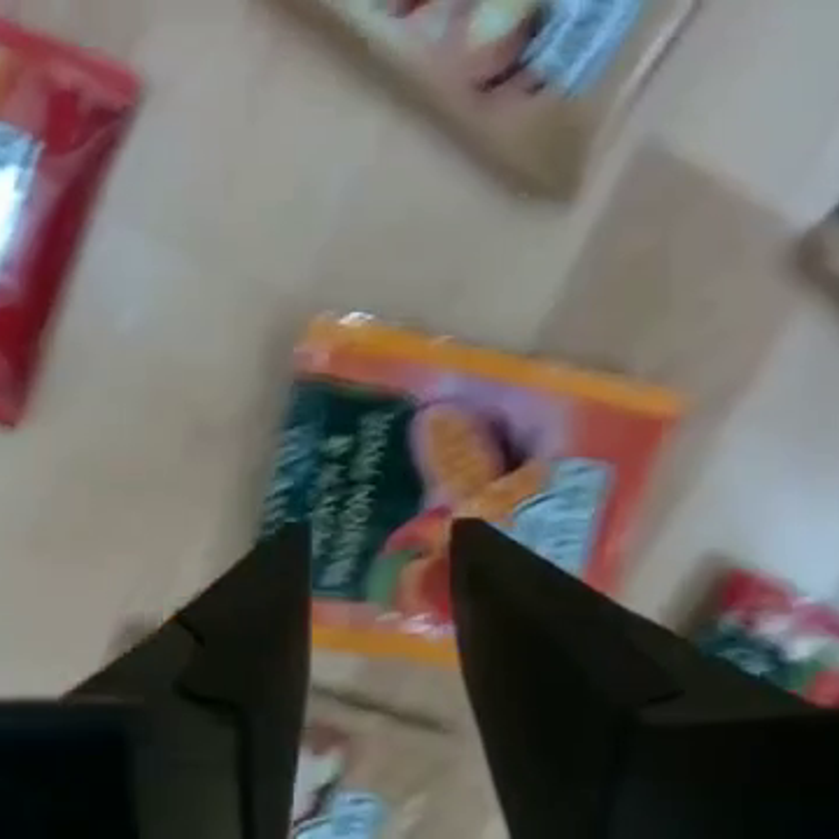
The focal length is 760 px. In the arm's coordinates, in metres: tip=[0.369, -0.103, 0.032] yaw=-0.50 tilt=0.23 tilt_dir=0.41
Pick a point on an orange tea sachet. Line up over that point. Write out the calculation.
Orange tea sachet: pixel (474, 495)
Spot straight below the gripper: (341, 493)
Error right in the picture ≈ 0.026 m
Error up in the picture ≈ -0.002 m
Picture right, in the arm's axes = (cos(yaw), sin(yaw)) = (cos(-0.50), sin(-0.50)) = (0.878, -0.479)
Picture up, in the arm's axes = (-sin(yaw), cos(yaw)) = (0.479, 0.878)
Move = error right · picture right + error up · picture up = 0.026 · (0.878, -0.479) + (-0.002) · (0.479, 0.878) = (0.022, -0.014) m
New position = tip + move = (0.369, -0.103) + (0.022, -0.014) = (0.391, -0.117) m
Length of the move = √(0.022² + (-0.014)²) = 0.026 m
Lined up to begin with (within 0.02 m)? 0.026 ≥ 0.02, so no
